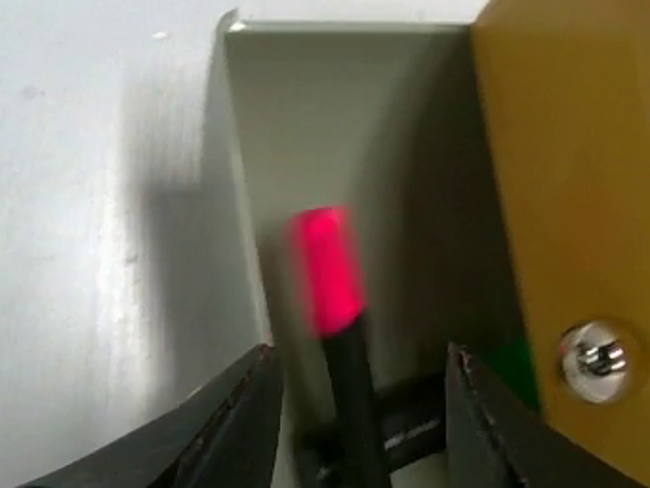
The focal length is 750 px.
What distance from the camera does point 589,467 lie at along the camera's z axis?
0.084 meters

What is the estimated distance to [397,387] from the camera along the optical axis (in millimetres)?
268

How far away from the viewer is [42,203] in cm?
27.8

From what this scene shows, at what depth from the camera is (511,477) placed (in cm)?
8.1

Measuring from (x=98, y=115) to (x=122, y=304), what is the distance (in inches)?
2.82

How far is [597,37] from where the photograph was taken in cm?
17.7

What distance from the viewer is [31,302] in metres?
0.270

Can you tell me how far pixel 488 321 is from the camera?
0.924ft

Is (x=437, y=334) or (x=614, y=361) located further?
(x=437, y=334)

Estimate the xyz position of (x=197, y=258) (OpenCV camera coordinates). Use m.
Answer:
(-0.048, 0.006, 0.291)

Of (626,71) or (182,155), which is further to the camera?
(182,155)

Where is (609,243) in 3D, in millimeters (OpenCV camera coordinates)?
(70, 0, 178)

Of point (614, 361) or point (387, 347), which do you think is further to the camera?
point (387, 347)

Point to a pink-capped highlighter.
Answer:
(326,273)

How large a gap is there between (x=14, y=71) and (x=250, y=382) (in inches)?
8.21

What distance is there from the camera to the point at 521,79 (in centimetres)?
20.6

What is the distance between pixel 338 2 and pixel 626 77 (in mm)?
187
